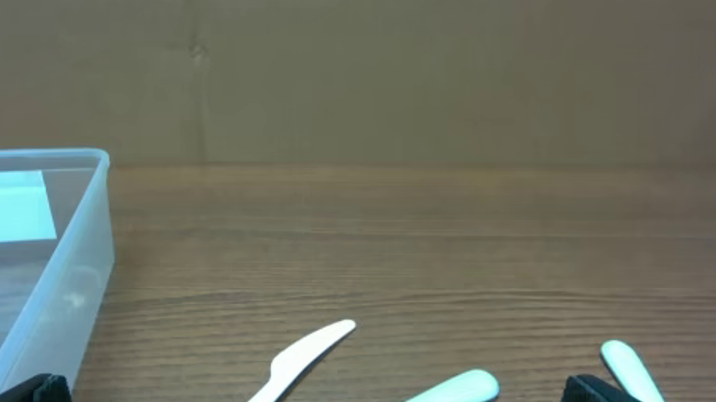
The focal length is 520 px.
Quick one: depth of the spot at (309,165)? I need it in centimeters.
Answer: 62.6
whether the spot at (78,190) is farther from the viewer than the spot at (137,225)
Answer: no
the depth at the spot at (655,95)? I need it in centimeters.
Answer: 62.3
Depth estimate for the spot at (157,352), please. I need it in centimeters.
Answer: 33.6
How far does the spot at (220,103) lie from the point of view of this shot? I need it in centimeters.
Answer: 58.2
